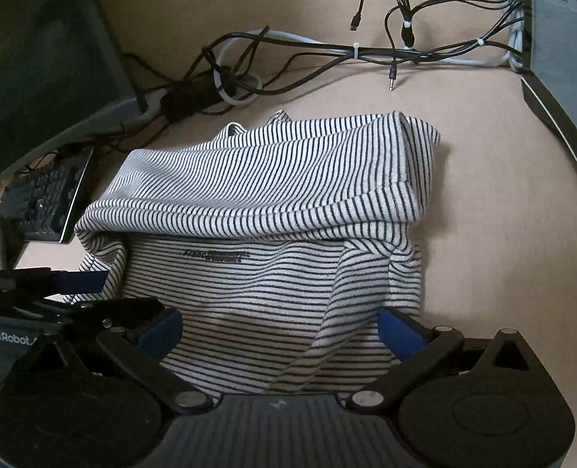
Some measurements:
Q1. The spot at pixel (342,305) and the spot at pixel (195,253): distance?
[A] 6cm
[B] 3cm
[C] 11cm
[D] 24cm
A1. [C]

Q2. The spot at pixel (217,290) and the spot at pixel (171,11): distance?
[A] 41cm
[B] 67cm
A2. [A]

Q3. The spot at pixel (270,172) and the spot at pixel (366,255): distance?
[A] 5cm
[B] 18cm
[C] 3cm
[D] 9cm
A3. [D]

Q4. Ranking the spot at pixel (217,290) and the spot at pixel (342,305) by distance from the camera, which comes out farther?
[A] the spot at pixel (342,305)
[B] the spot at pixel (217,290)
A4. [B]

Q5. Does the spot at pixel (270,172) lie farther from the camera than the spot at pixel (171,11)?
[A] Yes
[B] No
A5. [B]

